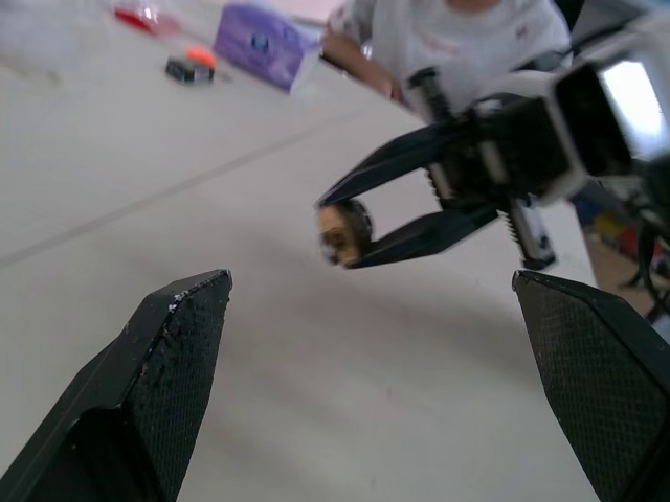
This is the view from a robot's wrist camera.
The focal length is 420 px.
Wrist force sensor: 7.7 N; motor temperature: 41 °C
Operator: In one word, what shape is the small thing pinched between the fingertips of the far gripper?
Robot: Round
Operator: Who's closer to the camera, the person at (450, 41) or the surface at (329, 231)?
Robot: surface at (329, 231)
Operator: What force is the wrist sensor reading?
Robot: The wrist force sensor is reading 7.7 N.
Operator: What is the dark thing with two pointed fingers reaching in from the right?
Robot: It is another robot gripper, holding a small object between its fingertips.
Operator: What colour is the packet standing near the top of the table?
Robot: Purple, with some white
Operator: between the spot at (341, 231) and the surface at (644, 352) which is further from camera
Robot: spot at (341, 231)
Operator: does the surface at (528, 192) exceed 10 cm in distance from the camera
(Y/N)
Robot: Y
